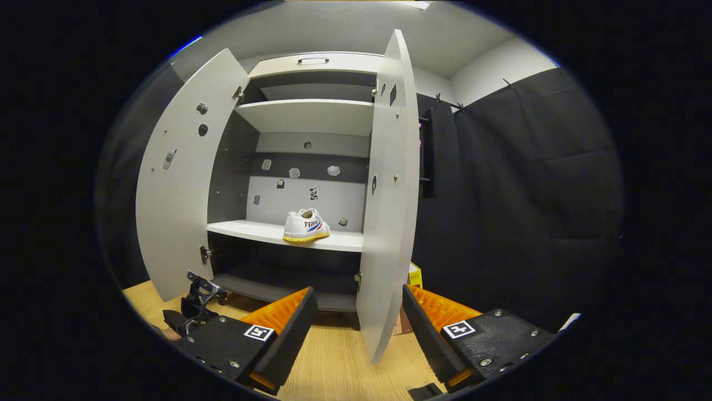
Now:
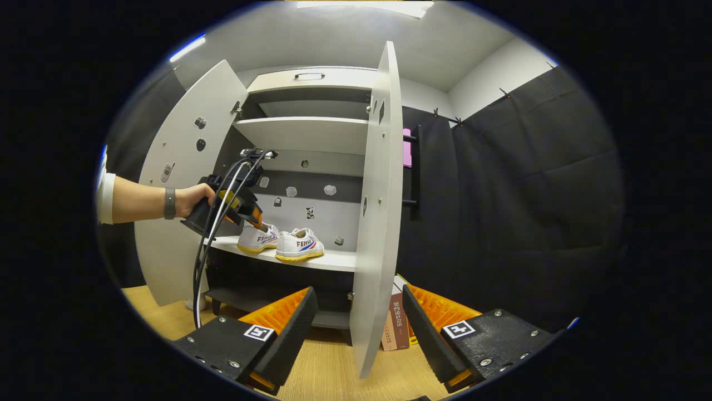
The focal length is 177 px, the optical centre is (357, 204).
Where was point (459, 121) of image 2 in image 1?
[461, 107]
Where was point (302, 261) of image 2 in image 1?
[310, 242]
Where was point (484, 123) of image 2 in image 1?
[487, 109]
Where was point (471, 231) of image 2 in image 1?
[472, 215]
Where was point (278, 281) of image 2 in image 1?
[285, 264]
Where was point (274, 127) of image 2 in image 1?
[277, 110]
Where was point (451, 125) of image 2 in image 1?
[453, 110]
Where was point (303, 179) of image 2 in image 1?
[306, 160]
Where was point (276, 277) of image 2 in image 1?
[282, 260]
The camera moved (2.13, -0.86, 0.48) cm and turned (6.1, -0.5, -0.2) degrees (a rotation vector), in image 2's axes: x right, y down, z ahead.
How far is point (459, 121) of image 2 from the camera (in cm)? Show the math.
In image 1: (461, 107)
Lens distortion: too large to triangulate
Estimated depth ≈ 92.4 cm
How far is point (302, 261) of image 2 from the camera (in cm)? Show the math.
In image 1: (310, 242)
Lens distortion: too large to triangulate
Estimated depth ≈ 39.6 cm
